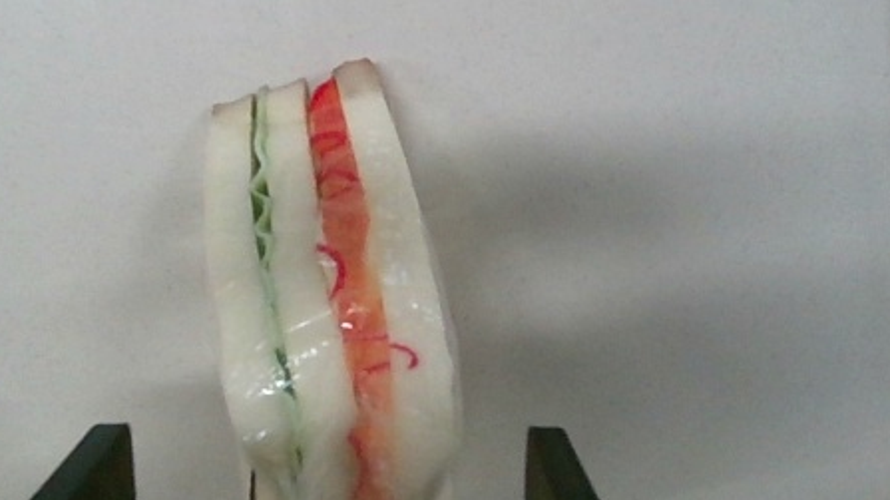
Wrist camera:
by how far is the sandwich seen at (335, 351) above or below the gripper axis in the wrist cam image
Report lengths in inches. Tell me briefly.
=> About 0.9 in up.
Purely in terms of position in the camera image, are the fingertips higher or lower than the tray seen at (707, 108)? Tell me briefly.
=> In the camera image, the fingertips appear lower than the tray seen at (707, 108).
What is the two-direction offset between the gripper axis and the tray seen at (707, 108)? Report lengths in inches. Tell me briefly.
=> You'd move 4.1 in right and 2.7 in up.
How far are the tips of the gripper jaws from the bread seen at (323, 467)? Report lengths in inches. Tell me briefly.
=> Approximately 0.6 in.
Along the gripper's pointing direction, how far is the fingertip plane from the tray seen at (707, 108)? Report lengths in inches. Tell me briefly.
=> Looks like 2.7 in.
